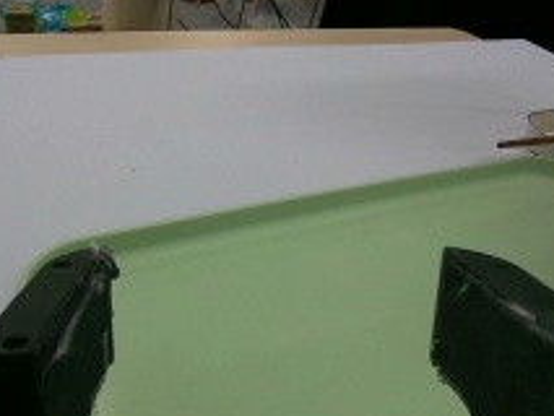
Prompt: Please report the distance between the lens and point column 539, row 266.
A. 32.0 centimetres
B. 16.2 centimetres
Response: A.

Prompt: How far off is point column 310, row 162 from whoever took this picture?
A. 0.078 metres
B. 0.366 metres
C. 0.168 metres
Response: B.

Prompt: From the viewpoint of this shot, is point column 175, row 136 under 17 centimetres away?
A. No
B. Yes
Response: A.

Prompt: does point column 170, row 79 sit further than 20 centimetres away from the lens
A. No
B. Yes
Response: B.

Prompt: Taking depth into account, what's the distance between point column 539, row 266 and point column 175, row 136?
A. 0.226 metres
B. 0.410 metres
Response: A.

